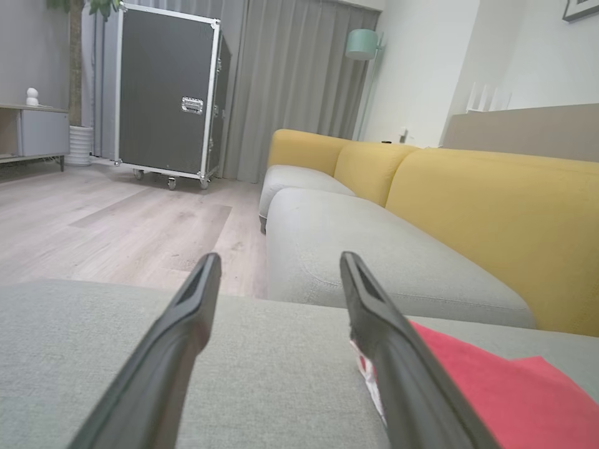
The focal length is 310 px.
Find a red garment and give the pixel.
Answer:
[503,386]

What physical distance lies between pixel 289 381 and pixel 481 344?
0.931ft

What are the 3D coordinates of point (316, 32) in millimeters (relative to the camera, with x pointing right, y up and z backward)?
(178, 2052, -3327)

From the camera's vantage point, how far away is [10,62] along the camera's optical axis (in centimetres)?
205.0

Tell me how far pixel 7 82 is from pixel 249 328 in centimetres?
294.4

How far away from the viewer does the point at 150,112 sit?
2.289 m

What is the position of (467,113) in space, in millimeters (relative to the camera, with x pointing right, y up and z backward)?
(928, 613, -1759)

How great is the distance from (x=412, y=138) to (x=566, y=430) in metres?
2.169

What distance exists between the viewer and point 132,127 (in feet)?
7.544

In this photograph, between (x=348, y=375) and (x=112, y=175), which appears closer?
(x=348, y=375)

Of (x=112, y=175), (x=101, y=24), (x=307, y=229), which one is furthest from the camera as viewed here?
(x=101, y=24)

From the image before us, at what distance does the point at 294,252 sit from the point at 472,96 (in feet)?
5.189

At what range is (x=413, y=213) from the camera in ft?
4.561

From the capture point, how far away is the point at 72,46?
2.476 metres

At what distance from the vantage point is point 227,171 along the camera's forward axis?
140.01 inches

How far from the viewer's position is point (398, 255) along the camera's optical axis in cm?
75.1

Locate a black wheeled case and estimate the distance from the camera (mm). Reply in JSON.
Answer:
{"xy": [169, 94], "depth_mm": 2270}

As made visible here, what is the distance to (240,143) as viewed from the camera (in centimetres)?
349.6

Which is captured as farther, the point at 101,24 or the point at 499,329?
the point at 101,24
